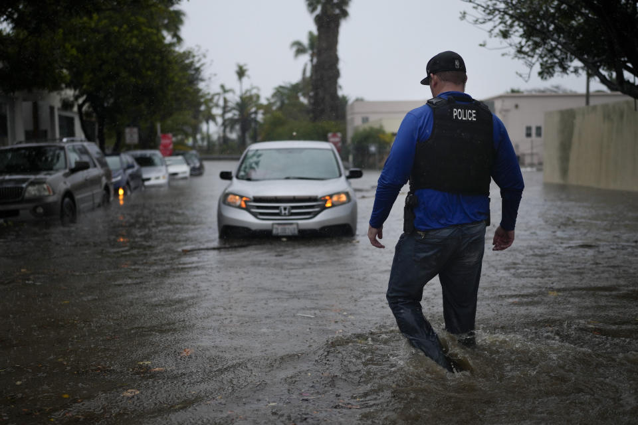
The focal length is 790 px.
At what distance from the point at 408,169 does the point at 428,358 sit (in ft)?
3.75

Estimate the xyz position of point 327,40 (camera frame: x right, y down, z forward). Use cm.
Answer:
(56, -1069, 4878)

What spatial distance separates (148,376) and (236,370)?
21.6 inches

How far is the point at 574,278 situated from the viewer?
8406 millimetres

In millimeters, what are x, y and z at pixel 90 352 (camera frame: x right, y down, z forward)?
(-1621, 990, 5570)

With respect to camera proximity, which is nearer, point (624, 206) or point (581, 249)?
point (581, 249)

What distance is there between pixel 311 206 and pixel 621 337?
21.7 feet

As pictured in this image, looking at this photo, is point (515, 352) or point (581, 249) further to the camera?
point (581, 249)

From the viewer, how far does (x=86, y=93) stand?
3127 centimetres

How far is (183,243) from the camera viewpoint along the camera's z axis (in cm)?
1234

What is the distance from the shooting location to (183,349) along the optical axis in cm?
561

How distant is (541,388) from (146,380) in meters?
2.37

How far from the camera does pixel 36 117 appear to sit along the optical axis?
2538 cm

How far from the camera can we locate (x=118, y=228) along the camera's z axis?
14992 millimetres

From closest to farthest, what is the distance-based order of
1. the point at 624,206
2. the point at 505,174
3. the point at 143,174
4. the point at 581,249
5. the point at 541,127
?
1. the point at 505,174
2. the point at 581,249
3. the point at 624,206
4. the point at 143,174
5. the point at 541,127

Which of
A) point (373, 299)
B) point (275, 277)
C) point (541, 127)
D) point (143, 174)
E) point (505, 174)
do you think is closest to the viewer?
point (505, 174)

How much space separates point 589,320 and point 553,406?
2283 mm

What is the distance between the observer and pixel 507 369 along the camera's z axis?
15.9 feet

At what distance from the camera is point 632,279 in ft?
27.3

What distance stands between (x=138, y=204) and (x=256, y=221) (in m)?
10.7

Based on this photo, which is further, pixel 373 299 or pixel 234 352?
pixel 373 299

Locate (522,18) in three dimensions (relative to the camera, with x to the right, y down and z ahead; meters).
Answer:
(3.75, -3.57, 14.48)

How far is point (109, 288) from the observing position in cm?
828
